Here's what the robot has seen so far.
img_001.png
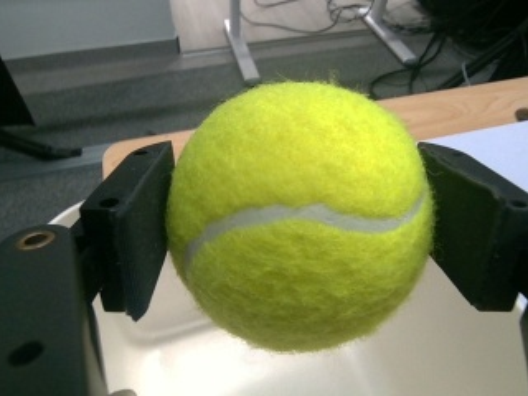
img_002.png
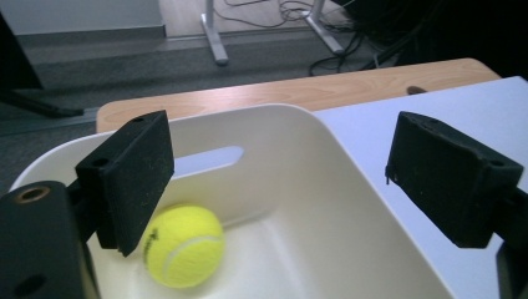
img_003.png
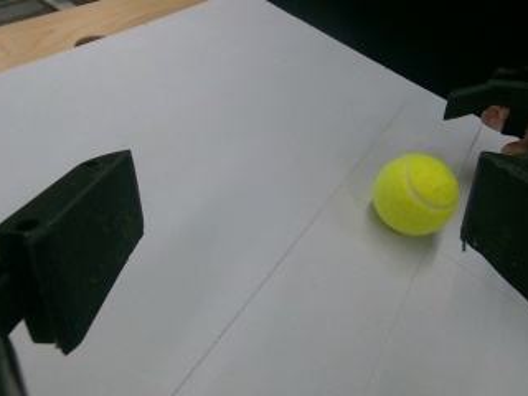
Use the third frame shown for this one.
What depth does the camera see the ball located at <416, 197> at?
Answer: It's about 262 millimeters away.
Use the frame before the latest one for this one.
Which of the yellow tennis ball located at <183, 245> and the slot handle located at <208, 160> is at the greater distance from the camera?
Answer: I think the slot handle.
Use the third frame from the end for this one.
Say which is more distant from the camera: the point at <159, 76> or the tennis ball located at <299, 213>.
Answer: The point at <159, 76> is further.
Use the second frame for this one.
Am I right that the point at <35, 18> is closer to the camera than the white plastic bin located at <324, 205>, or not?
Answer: Nope.
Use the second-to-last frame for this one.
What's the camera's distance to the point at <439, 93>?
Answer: The depth is 491 millimeters.
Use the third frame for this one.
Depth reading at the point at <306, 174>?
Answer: It's 330 millimeters away.
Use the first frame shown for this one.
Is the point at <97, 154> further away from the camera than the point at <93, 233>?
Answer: Yep.
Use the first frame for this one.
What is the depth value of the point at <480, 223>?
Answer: Close to 79 millimeters.
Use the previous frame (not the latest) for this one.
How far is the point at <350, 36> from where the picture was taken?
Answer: Close to 1995 millimeters.
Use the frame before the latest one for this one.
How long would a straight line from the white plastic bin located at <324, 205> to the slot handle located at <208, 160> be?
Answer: Looks like 161 millimeters.
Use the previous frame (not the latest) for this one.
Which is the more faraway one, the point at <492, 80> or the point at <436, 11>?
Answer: I think the point at <436, 11>.
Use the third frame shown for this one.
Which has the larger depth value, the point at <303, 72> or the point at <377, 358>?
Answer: The point at <303, 72> is more distant.
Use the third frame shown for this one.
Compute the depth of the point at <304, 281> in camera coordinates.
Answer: It's about 260 millimeters away.
